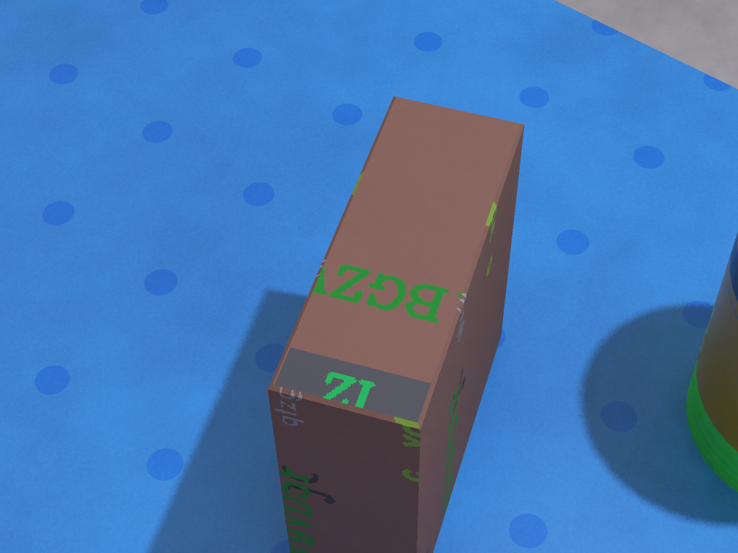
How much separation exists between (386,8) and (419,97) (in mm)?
42

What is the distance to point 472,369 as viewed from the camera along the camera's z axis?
30.5 cm

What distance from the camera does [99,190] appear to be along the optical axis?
387 mm

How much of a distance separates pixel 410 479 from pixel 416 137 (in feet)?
0.24

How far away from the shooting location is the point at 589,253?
37.1 centimetres

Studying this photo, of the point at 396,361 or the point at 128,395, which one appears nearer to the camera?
the point at 396,361

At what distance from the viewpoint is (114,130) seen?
15.82 inches

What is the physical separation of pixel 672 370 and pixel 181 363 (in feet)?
0.42

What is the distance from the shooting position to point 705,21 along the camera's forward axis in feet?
5.05

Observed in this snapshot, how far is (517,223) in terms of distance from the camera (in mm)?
377

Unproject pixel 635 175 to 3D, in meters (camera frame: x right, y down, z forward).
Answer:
(0.077, -0.029, 0.388)

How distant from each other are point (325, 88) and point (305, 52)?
0.69 inches

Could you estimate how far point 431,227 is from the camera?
272mm

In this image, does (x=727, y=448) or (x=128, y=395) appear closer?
(x=727, y=448)

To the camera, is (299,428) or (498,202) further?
(498,202)

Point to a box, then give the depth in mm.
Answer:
(398, 335), 255 mm

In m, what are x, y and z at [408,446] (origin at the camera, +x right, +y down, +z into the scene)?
(0.007, 0.032, 0.250)

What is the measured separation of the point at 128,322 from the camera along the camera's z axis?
35.8cm
